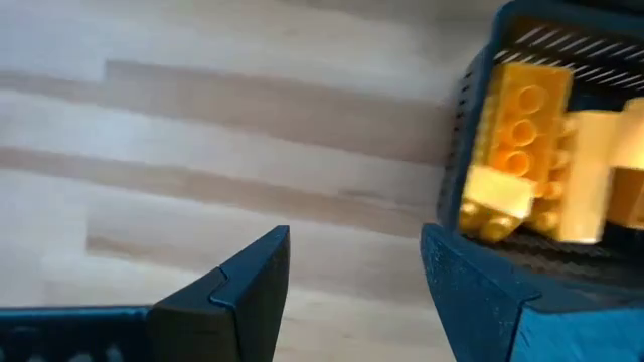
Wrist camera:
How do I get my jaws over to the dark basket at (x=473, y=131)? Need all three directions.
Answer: right by 4.9 centimetres; up by 2.9 centimetres; forward by 3.6 centimetres
